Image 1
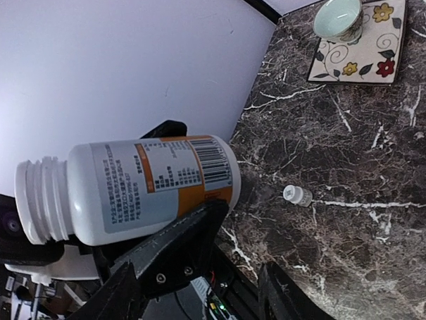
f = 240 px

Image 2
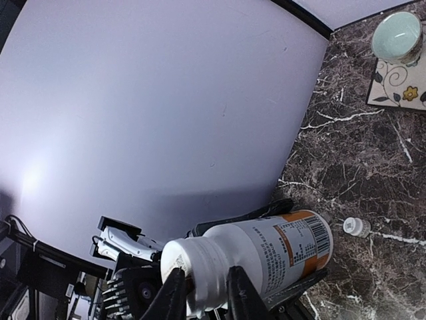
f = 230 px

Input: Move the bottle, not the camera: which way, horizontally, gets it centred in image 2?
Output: left
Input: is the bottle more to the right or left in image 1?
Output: left
